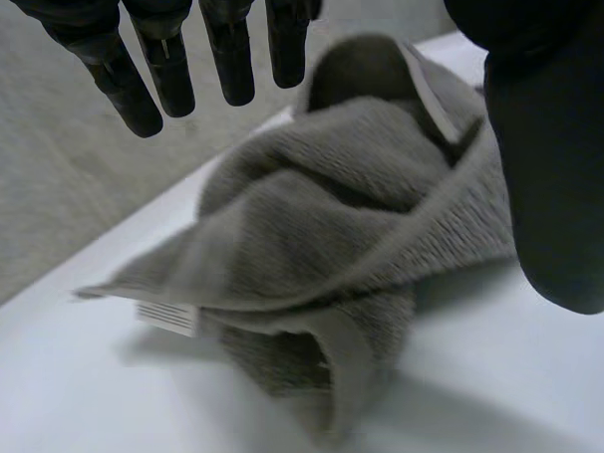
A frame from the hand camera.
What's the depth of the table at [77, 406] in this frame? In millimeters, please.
315 millimeters
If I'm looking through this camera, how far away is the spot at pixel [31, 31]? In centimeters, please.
54 centimeters
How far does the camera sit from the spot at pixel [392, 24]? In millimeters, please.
1009 millimeters
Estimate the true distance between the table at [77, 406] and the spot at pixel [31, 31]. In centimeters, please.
52 centimeters
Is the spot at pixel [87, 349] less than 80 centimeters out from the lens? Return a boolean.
True
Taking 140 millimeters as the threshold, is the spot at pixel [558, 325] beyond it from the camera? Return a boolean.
True
